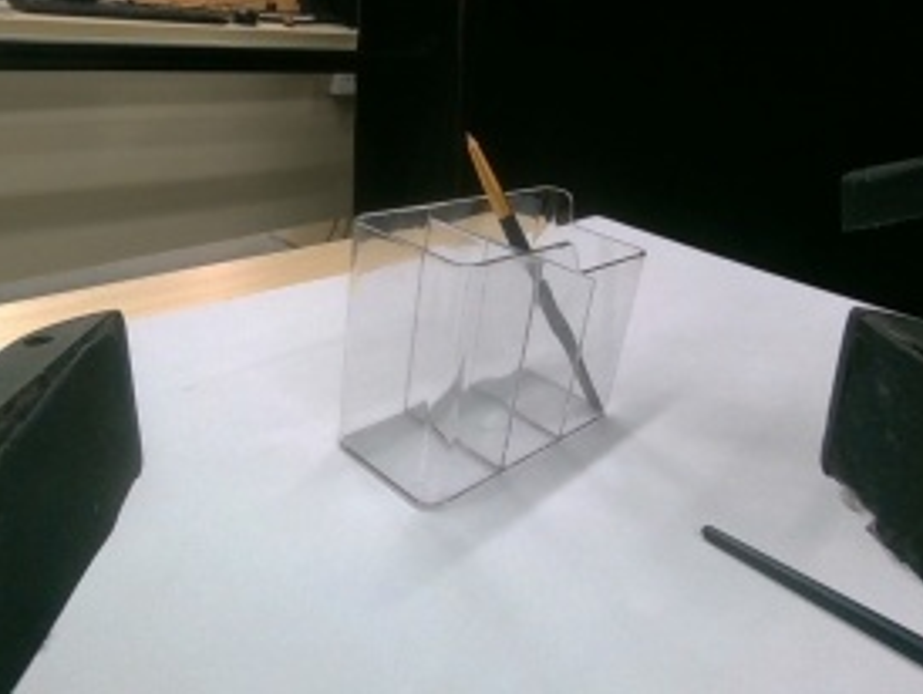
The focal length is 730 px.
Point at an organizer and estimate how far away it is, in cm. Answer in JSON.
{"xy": [436, 358], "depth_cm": 25.9}
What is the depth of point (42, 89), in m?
1.385
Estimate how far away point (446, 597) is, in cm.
24.0
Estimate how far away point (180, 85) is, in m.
1.583
